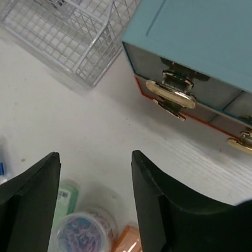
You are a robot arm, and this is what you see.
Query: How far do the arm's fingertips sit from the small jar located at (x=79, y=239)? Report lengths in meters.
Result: 0.144 meters
